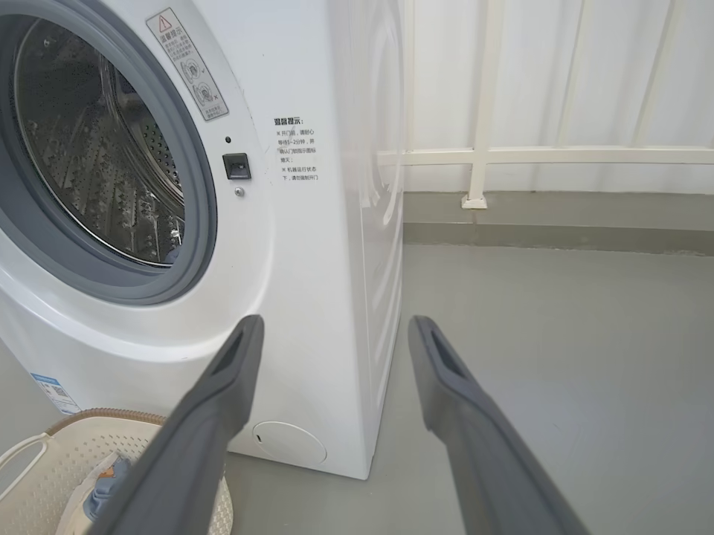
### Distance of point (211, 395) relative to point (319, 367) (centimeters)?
32.3 centimeters

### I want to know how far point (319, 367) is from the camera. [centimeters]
38.6 centimeters

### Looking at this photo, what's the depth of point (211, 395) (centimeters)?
7.4 centimeters

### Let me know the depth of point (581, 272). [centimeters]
95.4 centimeters

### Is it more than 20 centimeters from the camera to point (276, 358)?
Yes

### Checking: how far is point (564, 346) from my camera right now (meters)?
0.736 meters

